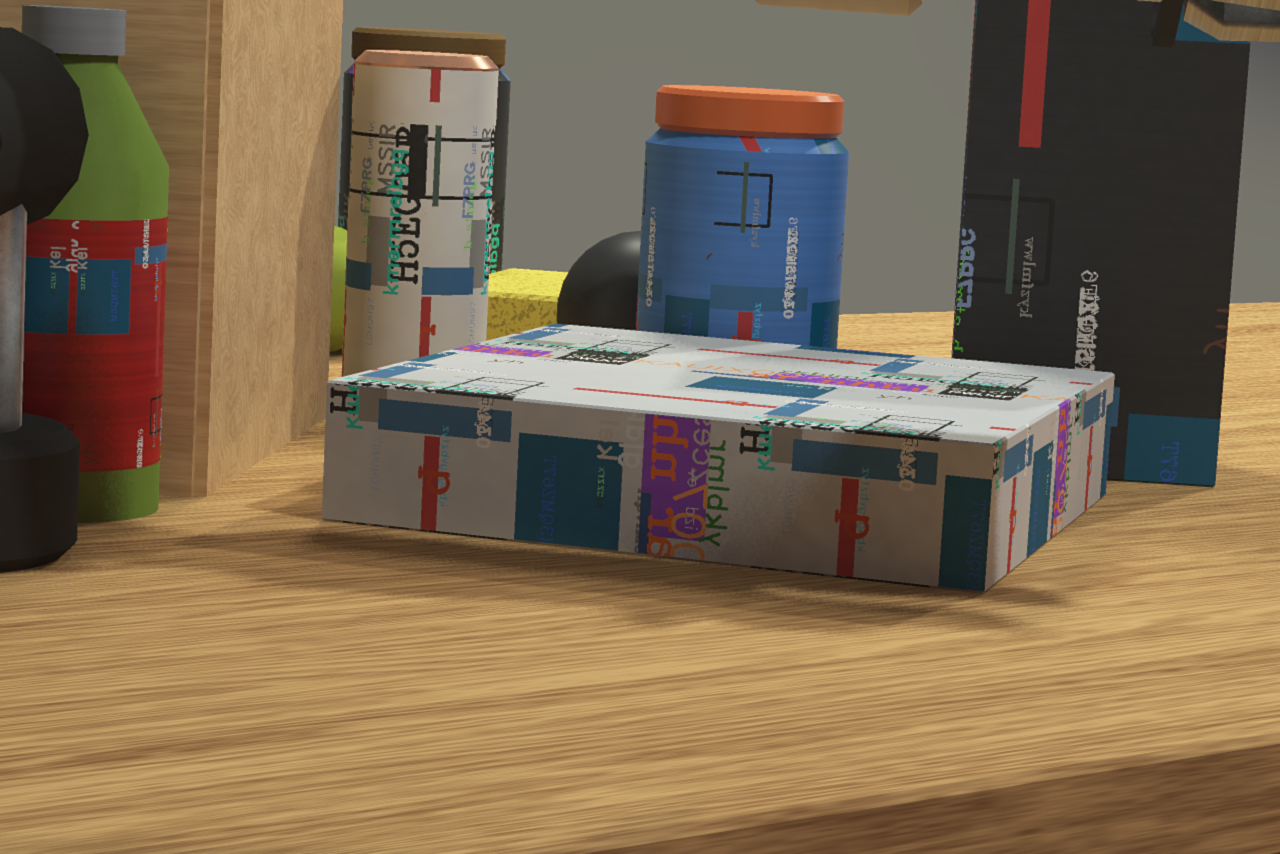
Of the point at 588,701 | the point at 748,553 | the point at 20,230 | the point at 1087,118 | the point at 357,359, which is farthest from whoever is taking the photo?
the point at 357,359

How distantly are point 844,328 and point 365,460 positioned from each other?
25.84 inches

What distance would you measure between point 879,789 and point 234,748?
135 mm

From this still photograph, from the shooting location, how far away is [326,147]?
3.631 feet

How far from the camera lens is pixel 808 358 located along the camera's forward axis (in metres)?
1.04

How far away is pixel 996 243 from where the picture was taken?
107.8cm

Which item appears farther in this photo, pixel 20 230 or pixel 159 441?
pixel 159 441

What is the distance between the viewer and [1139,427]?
3.549ft

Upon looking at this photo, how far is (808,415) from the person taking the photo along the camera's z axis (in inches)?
35.26

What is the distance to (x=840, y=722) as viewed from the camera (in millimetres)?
701

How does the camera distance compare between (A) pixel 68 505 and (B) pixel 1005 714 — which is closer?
(B) pixel 1005 714

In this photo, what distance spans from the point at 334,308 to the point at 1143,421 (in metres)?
0.38

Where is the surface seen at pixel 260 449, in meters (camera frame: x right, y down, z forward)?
(-0.126, 0.007, 1.029)

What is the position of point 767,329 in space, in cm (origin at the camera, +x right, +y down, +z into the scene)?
(4.5, -3.4, 108.9)

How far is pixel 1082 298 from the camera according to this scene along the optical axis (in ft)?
3.54

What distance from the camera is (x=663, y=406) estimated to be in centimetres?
89.8

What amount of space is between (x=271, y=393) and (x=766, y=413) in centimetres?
21.6
